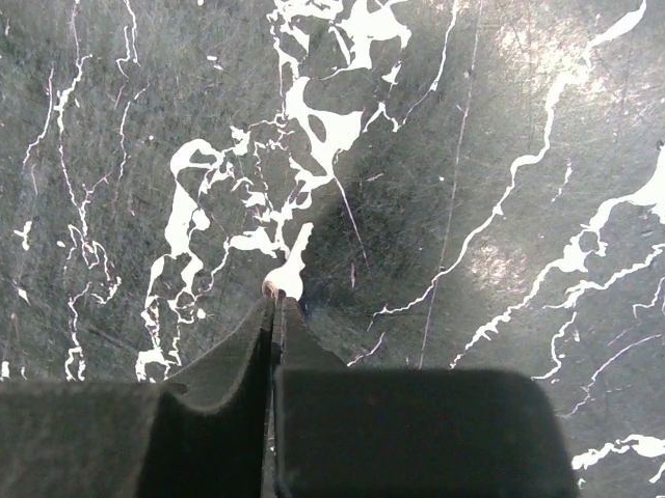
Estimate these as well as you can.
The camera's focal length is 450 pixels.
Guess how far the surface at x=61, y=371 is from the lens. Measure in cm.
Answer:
22.6 cm
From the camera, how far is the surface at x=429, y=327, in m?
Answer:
0.172 m
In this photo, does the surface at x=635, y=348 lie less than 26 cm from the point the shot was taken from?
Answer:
Yep
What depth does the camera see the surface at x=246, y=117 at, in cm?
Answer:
15.6 cm
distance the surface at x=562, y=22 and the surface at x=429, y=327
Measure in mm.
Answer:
105 mm
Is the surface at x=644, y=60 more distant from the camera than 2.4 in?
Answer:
Yep
